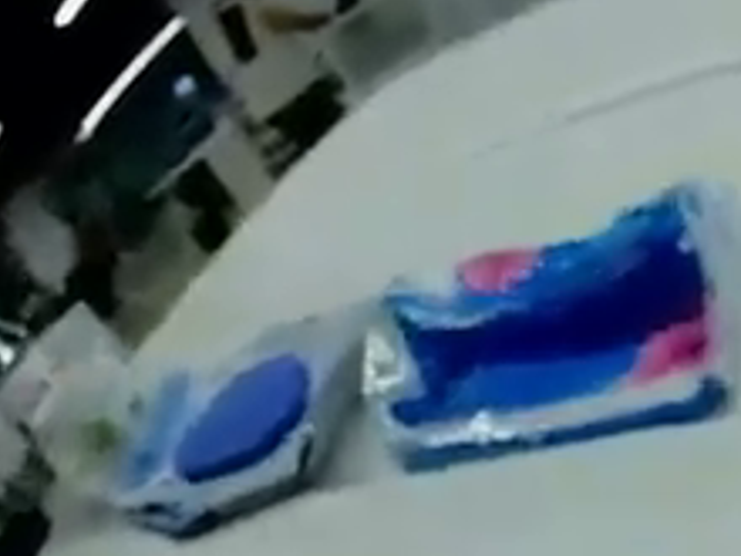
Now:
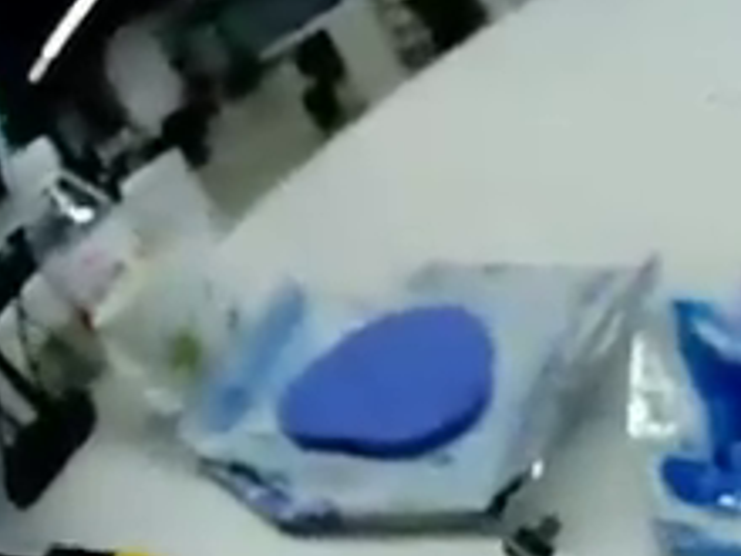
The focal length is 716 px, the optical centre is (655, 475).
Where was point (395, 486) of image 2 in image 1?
[246, 480]
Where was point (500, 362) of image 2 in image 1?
[312, 381]
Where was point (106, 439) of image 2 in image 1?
[60, 536]
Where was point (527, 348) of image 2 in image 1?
[325, 365]
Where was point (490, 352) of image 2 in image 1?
[306, 377]
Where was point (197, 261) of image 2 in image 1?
[104, 370]
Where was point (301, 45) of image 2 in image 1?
[183, 179]
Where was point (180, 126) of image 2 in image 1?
[83, 281]
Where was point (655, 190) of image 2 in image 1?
[426, 235]
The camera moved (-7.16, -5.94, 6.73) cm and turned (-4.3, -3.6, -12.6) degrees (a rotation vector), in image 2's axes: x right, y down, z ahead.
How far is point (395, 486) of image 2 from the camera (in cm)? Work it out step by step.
Match in image 1: (246, 480)
Lens distortion: too large to triangulate
Estimated depth ≈ 22.1 cm
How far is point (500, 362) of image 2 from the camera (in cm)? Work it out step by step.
Match in image 1: (312, 381)
Lens distortion: too large to triangulate
Estimated depth ≈ 24.2 cm
